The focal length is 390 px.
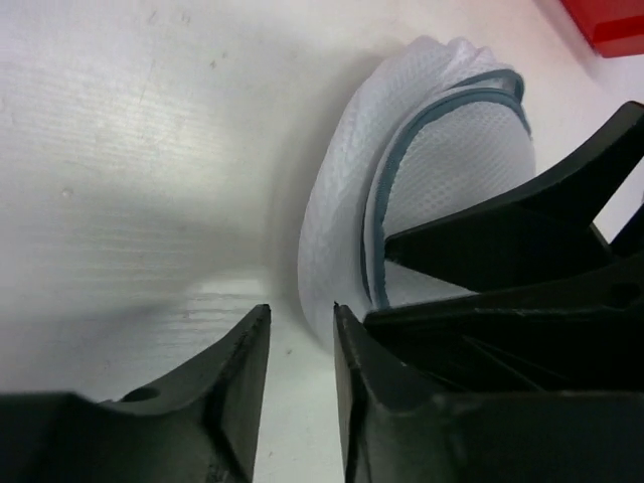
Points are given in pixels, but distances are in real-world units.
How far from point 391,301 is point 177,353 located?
0.343ft

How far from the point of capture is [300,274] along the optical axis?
18.3cm

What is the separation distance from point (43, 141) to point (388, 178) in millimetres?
136

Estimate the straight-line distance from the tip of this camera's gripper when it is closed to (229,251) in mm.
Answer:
48

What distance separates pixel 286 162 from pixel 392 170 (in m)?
0.051

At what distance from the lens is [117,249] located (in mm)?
144

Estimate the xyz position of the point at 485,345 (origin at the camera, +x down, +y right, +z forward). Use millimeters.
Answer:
(31, 49, 121)

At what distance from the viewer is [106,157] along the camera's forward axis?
0.450 ft

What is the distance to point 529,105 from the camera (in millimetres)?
329

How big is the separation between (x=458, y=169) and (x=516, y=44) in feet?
0.558

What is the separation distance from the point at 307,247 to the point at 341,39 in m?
0.106

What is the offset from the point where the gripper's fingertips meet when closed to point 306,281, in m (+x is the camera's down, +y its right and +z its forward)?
(-0.008, -0.002, 0.034)

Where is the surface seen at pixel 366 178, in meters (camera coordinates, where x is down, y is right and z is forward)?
(-0.031, 0.018, 0.184)

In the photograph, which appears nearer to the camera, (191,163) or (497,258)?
(191,163)

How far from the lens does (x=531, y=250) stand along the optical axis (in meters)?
0.176

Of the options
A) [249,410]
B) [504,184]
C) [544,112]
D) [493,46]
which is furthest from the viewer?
[544,112]

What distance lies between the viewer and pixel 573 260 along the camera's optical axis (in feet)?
0.570

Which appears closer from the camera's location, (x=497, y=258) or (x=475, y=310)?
(x=475, y=310)

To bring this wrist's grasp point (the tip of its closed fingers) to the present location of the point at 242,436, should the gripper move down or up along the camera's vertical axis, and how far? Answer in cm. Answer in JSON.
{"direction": "down", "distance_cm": 1.8}

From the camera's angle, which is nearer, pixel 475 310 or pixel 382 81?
pixel 475 310

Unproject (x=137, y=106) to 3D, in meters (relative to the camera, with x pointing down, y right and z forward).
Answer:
(-0.050, -0.069, 0.141)

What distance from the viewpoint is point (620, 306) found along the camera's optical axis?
99 millimetres

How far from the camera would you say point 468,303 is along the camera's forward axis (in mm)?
122

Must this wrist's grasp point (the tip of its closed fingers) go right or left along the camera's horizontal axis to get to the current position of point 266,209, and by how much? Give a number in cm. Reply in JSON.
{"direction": "left", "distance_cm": 2.1}

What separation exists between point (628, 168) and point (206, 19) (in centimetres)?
17.6

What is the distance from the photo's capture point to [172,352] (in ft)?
0.536

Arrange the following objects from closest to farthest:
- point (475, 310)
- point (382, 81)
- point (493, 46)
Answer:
point (475, 310) < point (382, 81) < point (493, 46)
